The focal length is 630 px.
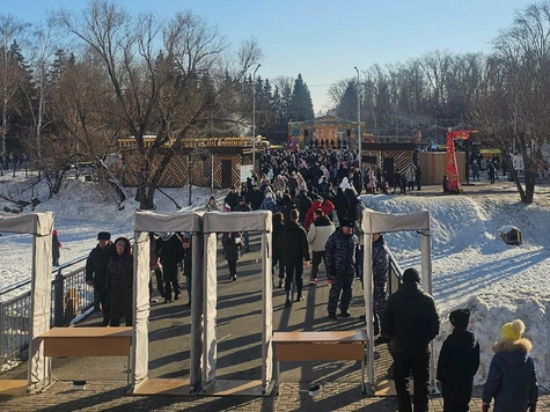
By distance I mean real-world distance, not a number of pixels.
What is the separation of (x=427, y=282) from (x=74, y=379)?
4.89 m

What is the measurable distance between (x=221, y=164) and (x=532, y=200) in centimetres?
1775

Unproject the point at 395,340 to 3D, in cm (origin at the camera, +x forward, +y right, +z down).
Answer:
(673, 129, 145)

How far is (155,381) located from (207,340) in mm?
887

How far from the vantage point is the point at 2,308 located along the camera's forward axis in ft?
30.1

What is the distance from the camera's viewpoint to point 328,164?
4037 cm

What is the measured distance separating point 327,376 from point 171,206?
88.1 feet

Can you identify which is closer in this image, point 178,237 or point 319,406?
point 319,406

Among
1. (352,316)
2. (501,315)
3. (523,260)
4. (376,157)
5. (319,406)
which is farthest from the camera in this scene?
(376,157)

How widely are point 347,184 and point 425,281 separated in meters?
12.8

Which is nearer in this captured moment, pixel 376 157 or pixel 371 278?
pixel 371 278

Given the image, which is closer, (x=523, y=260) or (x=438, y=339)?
(x=438, y=339)

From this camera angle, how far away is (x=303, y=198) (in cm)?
1837

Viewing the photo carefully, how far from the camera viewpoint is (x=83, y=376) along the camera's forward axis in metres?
8.81

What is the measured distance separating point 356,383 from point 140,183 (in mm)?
25580

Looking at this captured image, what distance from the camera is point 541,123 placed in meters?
30.0

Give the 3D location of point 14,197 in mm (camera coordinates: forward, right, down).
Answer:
(39220, -15671, -523)

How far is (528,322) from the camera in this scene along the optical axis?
29.0 ft

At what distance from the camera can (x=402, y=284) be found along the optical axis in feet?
22.3

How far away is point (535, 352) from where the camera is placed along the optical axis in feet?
27.6

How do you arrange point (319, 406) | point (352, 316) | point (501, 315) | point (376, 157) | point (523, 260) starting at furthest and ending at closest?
point (376, 157) → point (523, 260) → point (352, 316) → point (501, 315) → point (319, 406)

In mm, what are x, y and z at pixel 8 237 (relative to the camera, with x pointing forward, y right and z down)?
(27073, -11053, 1325)

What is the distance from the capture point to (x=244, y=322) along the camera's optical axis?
11064 mm
